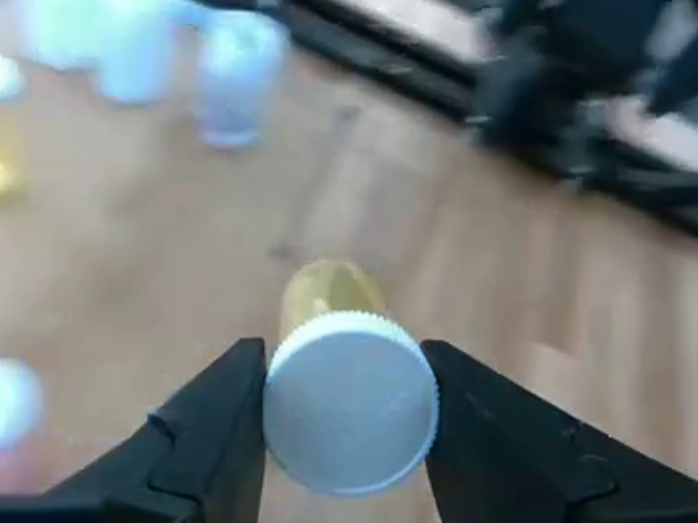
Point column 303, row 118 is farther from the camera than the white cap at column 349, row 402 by 256 mm.
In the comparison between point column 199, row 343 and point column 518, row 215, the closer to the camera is point column 199, row 343.
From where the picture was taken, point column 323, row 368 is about 92 mm away.
